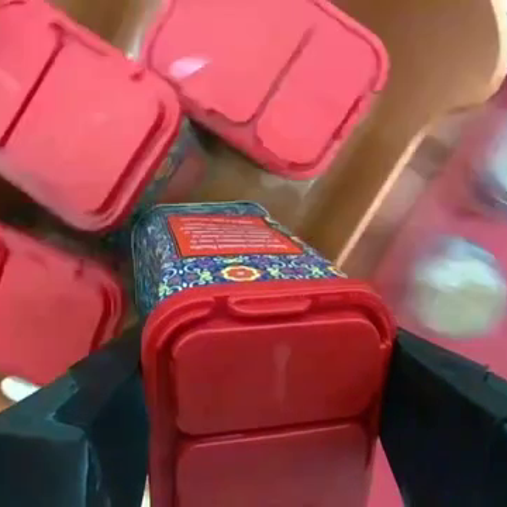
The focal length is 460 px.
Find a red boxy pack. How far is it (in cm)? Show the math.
Location: (64, 114)
Edges: (28, 193), (121, 53)
Span in the image = √((121 − 28)² + (193 − 53)²) = 168 px
True span ≈ 4.8 cm
Distance = focal length × true span ÷ span in the image = 460 × 4.8 ÷ 168 = 13.1 cm
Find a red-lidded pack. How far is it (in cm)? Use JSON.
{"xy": [20, 304], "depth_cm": 14.9}
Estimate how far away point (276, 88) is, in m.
0.132
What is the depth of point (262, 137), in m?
0.134
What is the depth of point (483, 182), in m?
0.210
